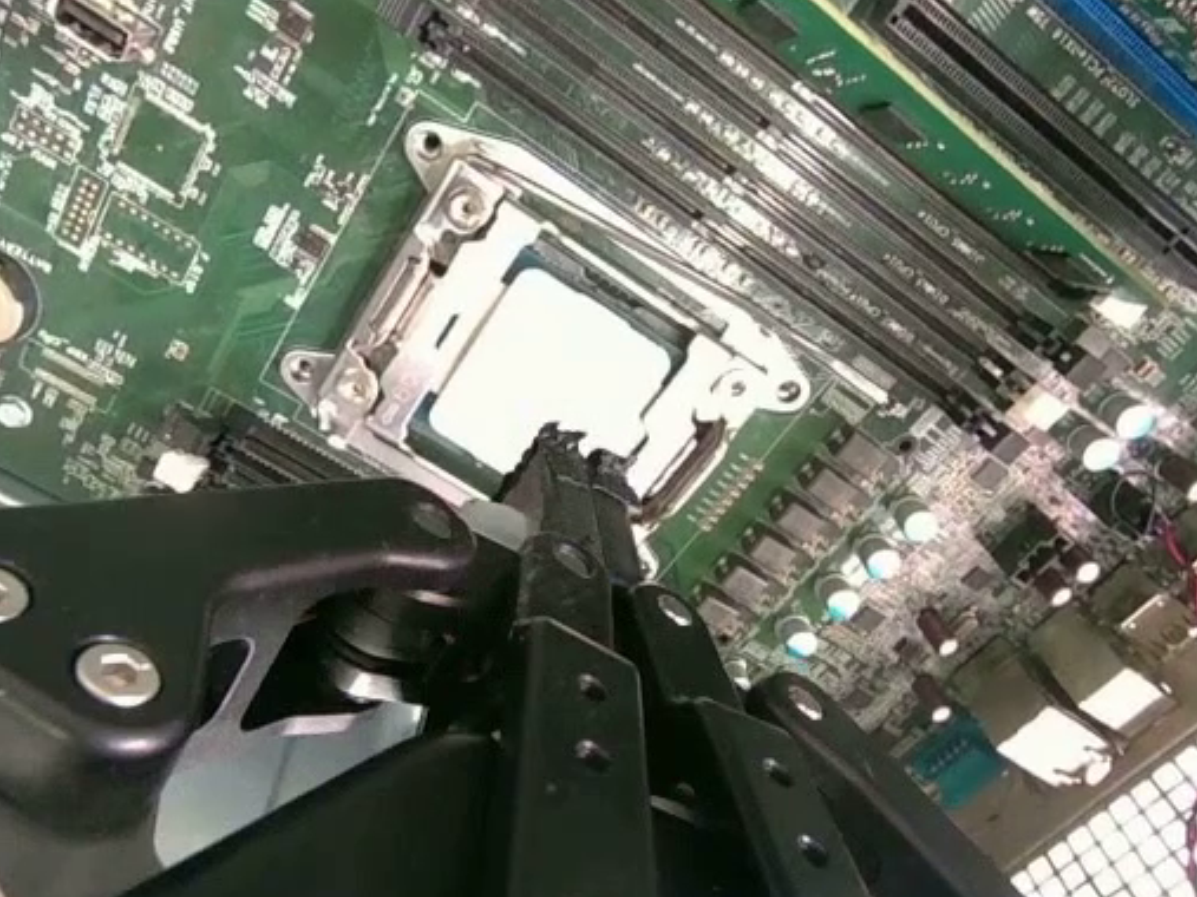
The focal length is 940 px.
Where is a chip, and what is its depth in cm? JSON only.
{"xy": [553, 364], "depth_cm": 20.0}
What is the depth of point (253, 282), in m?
0.20
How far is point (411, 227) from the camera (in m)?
0.19
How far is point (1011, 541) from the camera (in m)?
0.23
